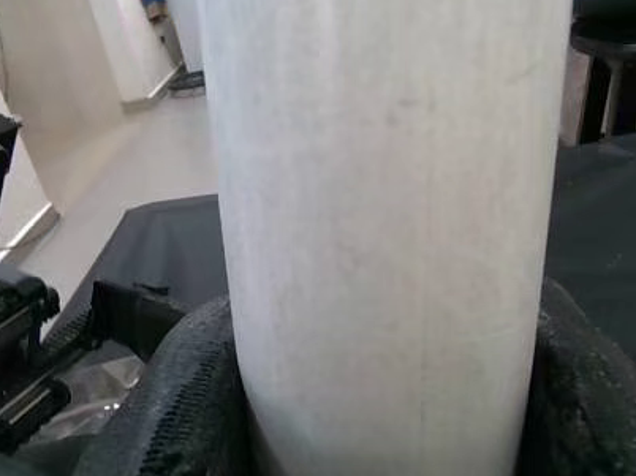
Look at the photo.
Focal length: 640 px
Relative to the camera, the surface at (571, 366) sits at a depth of 6.6 cm.
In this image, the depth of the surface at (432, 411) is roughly 6.2 cm.
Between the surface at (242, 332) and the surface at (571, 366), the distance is 3.4 cm.
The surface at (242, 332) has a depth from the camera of 6.7 cm.
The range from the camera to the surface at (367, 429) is 6.2 cm.
